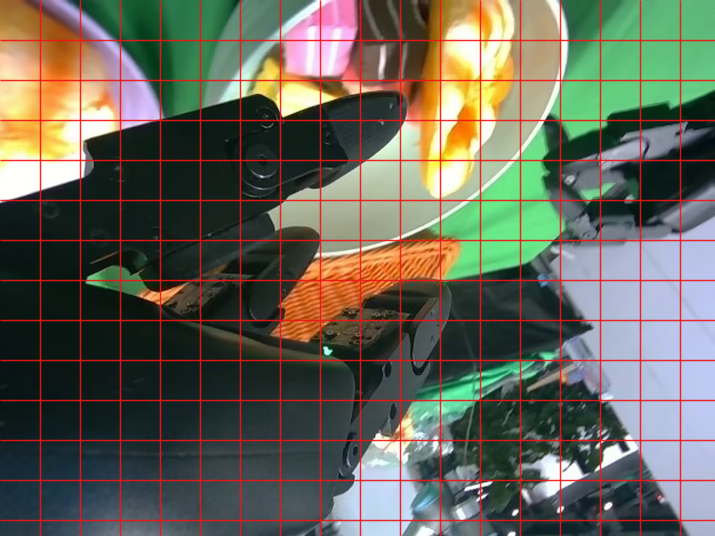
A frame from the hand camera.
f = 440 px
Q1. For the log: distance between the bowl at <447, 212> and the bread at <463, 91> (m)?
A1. approx. 0.12 m

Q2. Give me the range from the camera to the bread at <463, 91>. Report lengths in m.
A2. approx. 0.21 m

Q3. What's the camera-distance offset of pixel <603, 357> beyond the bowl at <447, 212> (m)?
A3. approx. 2.22 m

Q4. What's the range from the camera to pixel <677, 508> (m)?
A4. approx. 2.28 m

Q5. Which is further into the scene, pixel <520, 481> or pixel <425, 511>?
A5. pixel <520, 481>

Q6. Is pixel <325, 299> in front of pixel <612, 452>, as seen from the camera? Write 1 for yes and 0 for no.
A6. 1

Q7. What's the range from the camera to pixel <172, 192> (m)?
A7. approx. 0.07 m

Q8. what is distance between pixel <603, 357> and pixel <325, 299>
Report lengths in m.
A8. approx. 2.55 m

